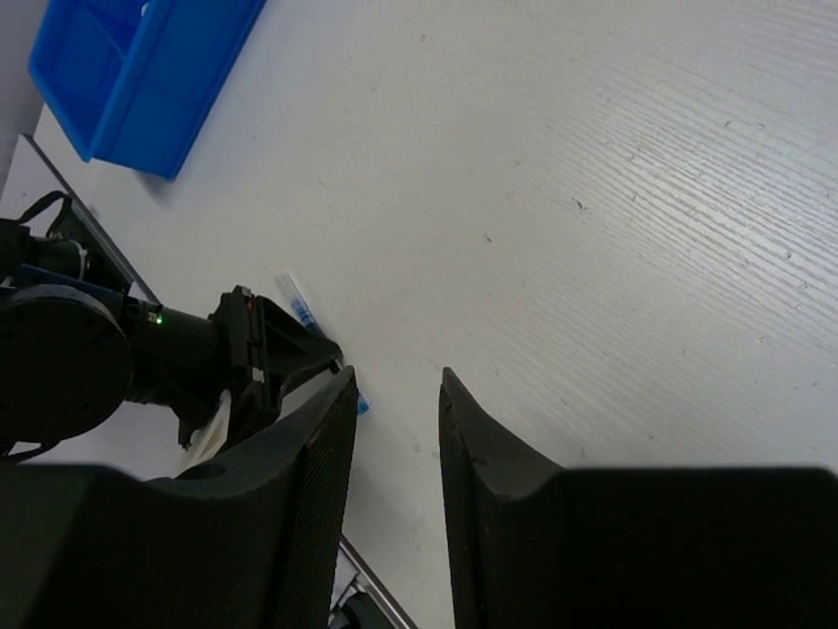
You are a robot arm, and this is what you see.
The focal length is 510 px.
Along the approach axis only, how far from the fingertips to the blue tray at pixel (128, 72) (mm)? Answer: 356
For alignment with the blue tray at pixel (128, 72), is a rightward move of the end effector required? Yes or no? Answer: No.
